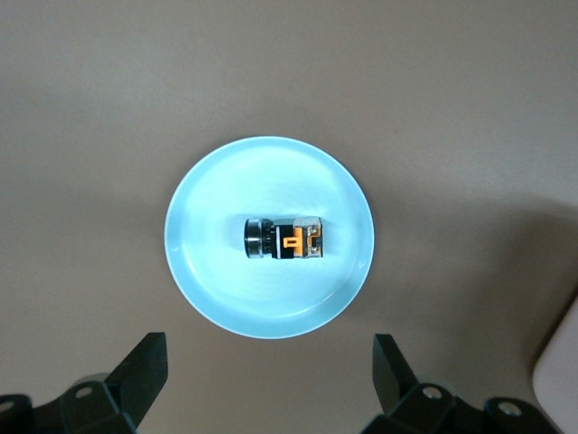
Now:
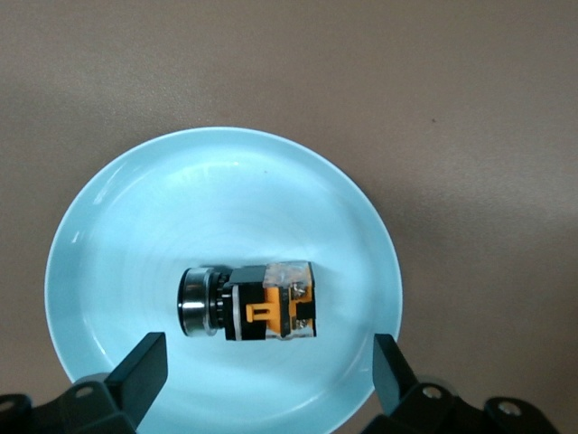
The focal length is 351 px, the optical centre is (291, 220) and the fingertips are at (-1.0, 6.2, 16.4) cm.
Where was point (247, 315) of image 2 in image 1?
[283, 243]
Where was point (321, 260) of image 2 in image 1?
[326, 216]
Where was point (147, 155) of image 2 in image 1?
[224, 153]
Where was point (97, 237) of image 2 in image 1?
[192, 200]
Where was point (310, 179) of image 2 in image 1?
[320, 167]
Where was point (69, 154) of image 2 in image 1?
[176, 150]
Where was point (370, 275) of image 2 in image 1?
[355, 226]
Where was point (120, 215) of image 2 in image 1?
[206, 187]
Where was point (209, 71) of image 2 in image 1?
[260, 101]
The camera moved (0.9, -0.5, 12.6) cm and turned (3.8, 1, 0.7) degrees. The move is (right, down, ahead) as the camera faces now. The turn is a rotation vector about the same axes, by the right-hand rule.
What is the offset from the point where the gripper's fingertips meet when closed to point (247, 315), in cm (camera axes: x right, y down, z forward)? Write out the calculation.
Same point in image 1: (283, 243)
Lens distortion: small
Corrected for the turn = (283, 243) rotated by (-3.8, -1, -0.7) degrees = (277, 267)
Disparity in y = 267 - 315 = -48 px
Pixels from centre = 267 - 220 = 47 px
Depth = (focal length * move down - pixels from centre * move ahead) / disparity = (351 * (-0.5) - 47 * 12.6) / (-48) = (-175.5 - 592.2) / (-48) = -767.7 / (-48) = 16.0 cm
Right of the camera = (x - centre x) * depth / focal length = (247 - 291) * 16.0 / 351 = -2.0 cm
Down from the camera = (y - centre y) * depth / focal length = (315 - 220) * 16.0 / 351 = 4.3 cm
From the fingertips = (right, down, depth) - fingertips = (-2.0, 4.3, 16.0) - (-1.0, 6.2, 16.4) = (-1.0, -1.9, -0.4) cm
Between the fingers? no
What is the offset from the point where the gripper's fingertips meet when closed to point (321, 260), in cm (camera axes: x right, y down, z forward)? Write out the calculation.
Same point in image 1: (326, 216)
Lens distortion: small
Corrected for the turn = (326, 216) rotated by (-3.8, -1, -0.7) degrees = (320, 239)
Disparity in y = 239 - 260 = -21 px
Pixels from centre = 239 - 220 = 19 px
Depth = (focal length * move down - pixels from centre * move ahead) / disparity = (351 * (-0.5) - 19 * 12.6) / (-21) = (-175.5 - 239.4) / (-21) = -414.9 / (-21) = 19.8 cm
Right of the camera = (x - centre x) * depth / focal length = (321 - 291) * 19.8 / 351 = 1.7 cm
Down from the camera = (y - centre y) * depth / focal length = (260 - 220) * 19.8 / 351 = 2.3 cm
From the fingertips = (right, down, depth) - fingertips = (1.7, 2.3, 19.8) - (-1.0, 6.2, 16.4) = (2.7, -3.9, 3.4) cm
Between the fingers? no
